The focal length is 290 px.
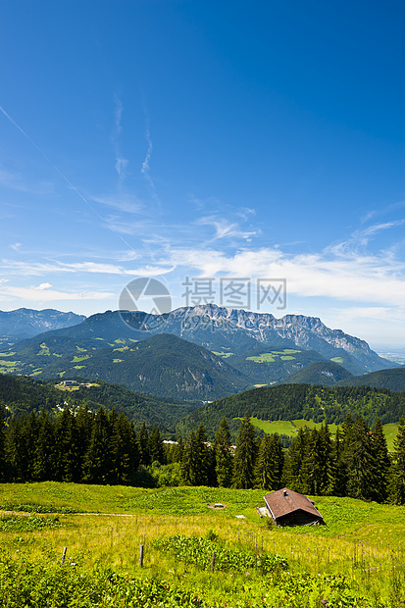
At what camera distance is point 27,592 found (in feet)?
29.6

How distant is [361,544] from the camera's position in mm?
20375

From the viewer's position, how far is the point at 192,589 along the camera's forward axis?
1053 cm

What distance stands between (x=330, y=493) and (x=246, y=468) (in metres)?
16.9

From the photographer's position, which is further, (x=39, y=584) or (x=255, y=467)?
(x=255, y=467)

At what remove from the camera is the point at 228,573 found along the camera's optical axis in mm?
12203

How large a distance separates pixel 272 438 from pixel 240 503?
82.1 feet

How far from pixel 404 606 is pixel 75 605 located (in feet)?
32.8

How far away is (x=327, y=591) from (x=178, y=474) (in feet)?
215

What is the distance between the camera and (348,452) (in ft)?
188

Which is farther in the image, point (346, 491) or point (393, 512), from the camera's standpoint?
point (346, 491)

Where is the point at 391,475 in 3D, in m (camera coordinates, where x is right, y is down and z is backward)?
(35.94, 32.49, -54.94)

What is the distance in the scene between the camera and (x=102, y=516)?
31672mm

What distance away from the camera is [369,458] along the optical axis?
54.4 meters

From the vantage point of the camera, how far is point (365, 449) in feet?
180

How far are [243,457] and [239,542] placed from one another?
50.5 metres

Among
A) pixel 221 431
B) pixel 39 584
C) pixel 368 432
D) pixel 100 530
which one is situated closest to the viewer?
pixel 39 584

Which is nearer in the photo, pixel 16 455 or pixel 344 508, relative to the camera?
pixel 344 508

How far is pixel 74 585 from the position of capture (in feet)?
32.5

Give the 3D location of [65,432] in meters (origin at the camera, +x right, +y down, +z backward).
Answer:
(-28.45, 26.73, -59.97)

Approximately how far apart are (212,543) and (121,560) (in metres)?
5.19

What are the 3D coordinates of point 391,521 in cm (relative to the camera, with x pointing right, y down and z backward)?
(2185, 2508, -3341)

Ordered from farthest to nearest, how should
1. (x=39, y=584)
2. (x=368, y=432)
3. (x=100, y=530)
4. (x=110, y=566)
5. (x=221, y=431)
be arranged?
(x=221, y=431), (x=368, y=432), (x=100, y=530), (x=110, y=566), (x=39, y=584)
